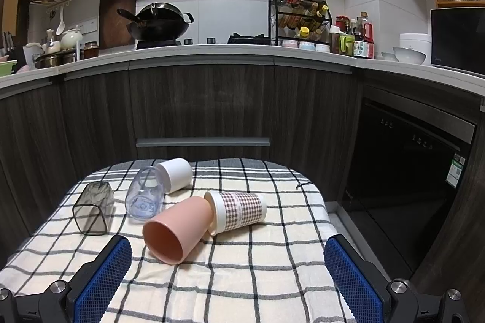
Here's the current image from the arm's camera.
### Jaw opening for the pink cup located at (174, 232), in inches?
2.6 in

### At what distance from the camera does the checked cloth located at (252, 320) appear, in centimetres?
23.7 cm

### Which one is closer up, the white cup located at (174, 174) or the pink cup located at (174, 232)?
the pink cup

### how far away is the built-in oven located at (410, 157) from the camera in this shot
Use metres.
0.594 m

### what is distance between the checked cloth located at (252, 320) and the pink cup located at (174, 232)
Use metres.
0.149 m

